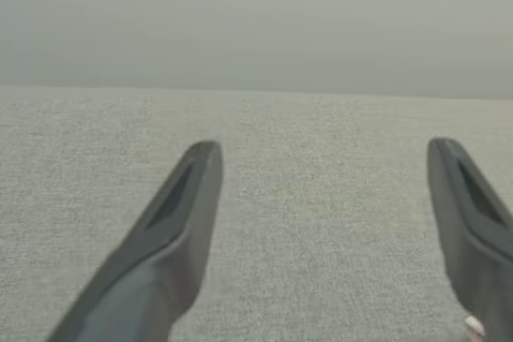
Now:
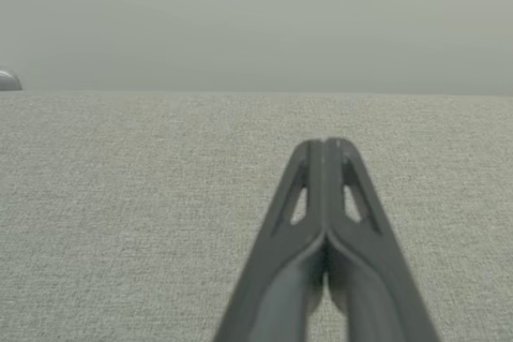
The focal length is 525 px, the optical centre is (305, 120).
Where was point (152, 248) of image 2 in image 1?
[22, 256]
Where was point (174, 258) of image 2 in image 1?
[46, 268]
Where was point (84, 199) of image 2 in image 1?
out of view
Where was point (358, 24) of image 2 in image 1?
[265, 22]
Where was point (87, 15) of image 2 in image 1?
out of view
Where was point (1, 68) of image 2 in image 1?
out of view
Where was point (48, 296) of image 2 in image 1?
out of view
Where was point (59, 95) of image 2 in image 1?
out of view
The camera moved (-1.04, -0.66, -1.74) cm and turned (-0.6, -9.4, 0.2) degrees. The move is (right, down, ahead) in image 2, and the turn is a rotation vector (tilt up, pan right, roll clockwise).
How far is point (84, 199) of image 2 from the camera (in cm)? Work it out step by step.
In image 1: out of view, so can't triangulate
Estimated depth ~ 32.8 cm
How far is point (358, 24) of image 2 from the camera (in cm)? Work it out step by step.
In image 1: (265, 22)
Lens distortion: small
Corrected for the turn = (265, 22) rotated by (0.6, 9.4, -0.2) degrees = (351, 16)
Disparity in y = 16 - 24 = -8 px, too small to triangulate
Estimated depth ~ 68.2 cm
